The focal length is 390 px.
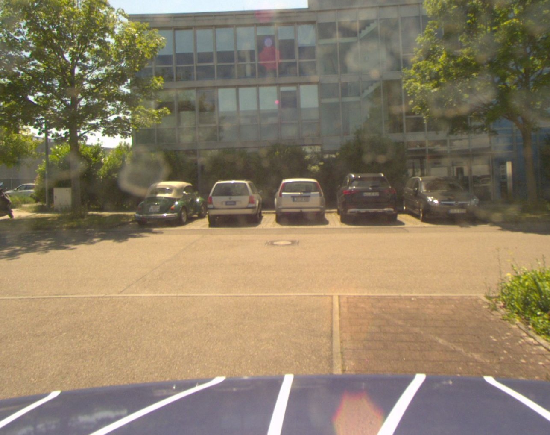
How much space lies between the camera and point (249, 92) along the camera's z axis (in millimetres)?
22344

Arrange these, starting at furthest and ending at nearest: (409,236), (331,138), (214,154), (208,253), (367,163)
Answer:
(331,138), (214,154), (367,163), (409,236), (208,253)

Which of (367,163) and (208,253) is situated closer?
(208,253)

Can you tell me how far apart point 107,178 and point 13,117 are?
5.92 metres

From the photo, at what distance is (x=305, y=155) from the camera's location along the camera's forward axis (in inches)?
757

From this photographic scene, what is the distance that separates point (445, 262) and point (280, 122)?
1614 centimetres

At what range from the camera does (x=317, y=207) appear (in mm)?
12846

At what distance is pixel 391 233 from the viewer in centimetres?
1121

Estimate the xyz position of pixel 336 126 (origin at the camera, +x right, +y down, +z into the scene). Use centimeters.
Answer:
(415, -613, 2546)

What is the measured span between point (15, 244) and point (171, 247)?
4587 millimetres

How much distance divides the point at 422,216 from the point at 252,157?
9.08 m

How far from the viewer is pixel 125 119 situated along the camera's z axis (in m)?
15.8

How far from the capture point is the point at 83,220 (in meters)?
14.9

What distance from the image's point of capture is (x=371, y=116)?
23.4 meters

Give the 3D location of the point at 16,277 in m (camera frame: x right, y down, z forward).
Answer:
(-4.69, 1.06, 7.38)

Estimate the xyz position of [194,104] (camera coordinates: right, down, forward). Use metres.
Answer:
(-5.08, -7.21, 24.52)

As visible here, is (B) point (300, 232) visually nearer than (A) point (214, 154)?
Yes

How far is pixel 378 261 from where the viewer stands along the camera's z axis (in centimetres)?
796

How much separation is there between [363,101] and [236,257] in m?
17.1

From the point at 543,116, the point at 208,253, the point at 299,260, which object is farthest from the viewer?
the point at 543,116

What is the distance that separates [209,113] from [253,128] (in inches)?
242

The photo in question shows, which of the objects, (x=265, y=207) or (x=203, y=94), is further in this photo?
(x=203, y=94)

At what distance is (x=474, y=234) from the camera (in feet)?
35.1
